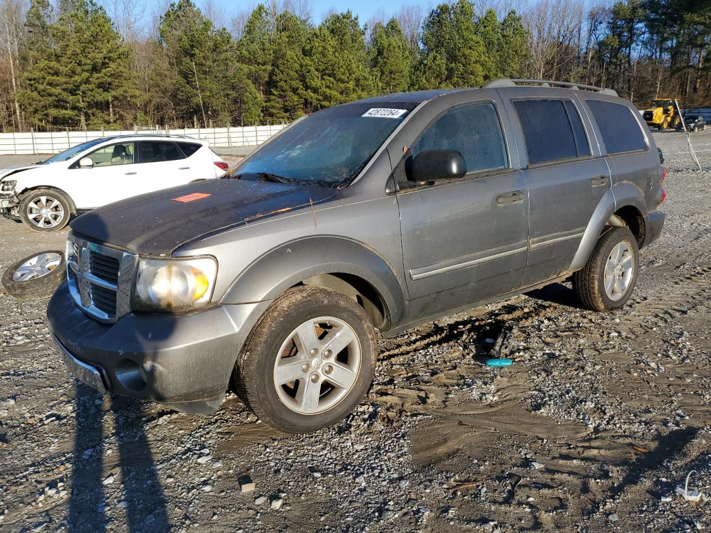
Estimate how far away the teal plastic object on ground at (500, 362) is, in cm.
417.6
